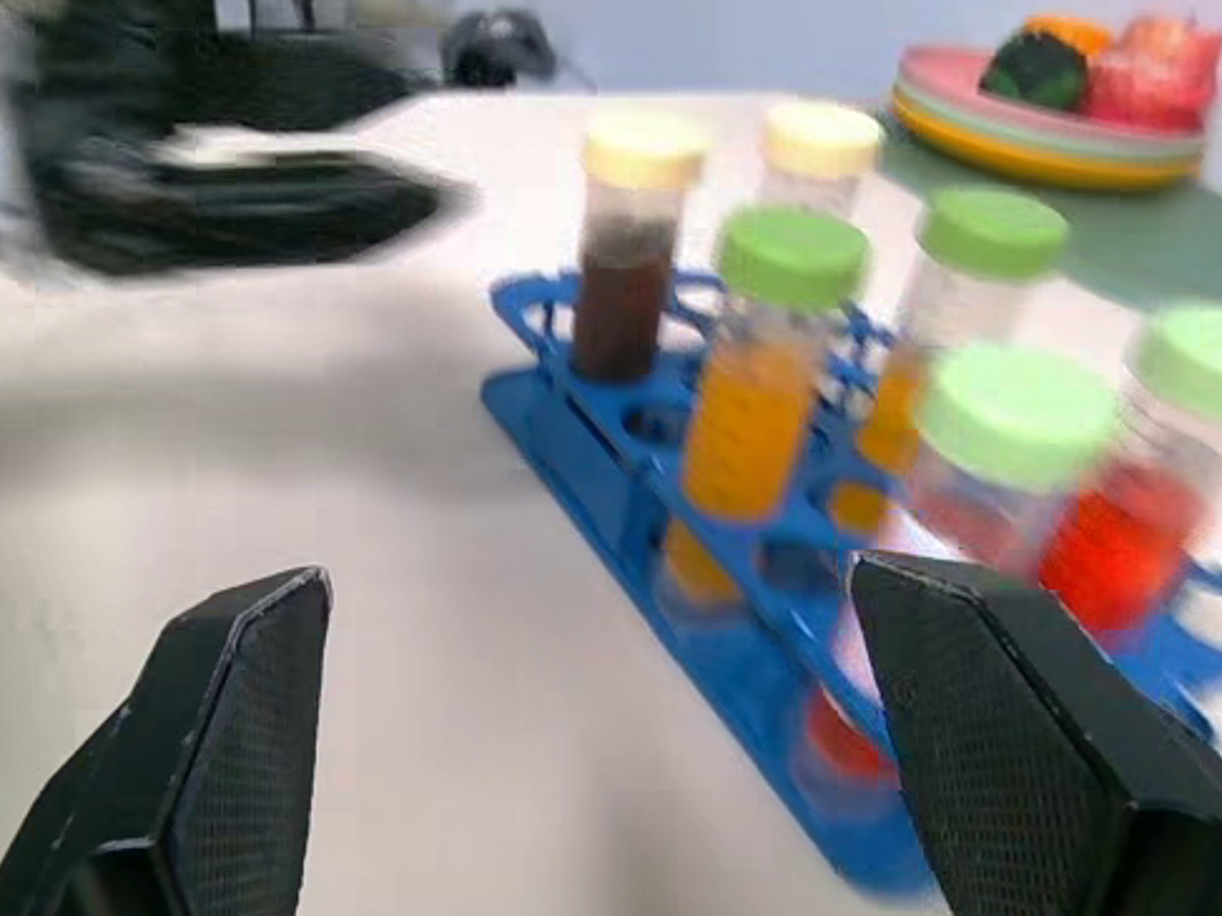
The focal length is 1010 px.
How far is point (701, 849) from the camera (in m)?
0.231
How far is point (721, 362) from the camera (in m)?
0.239
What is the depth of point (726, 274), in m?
0.225
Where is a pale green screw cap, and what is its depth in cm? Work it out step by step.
Location: (1014, 415)
Opposite edges: (931, 387), (1107, 446)
Apparent span = sqrt((1107 - 931)^2 + (446 - 387)^2) = 186 px
True span: about 3.0 cm
Distance = focal length * true span / apparent span = 1010 * 3.0 / 186 = 16.3 cm
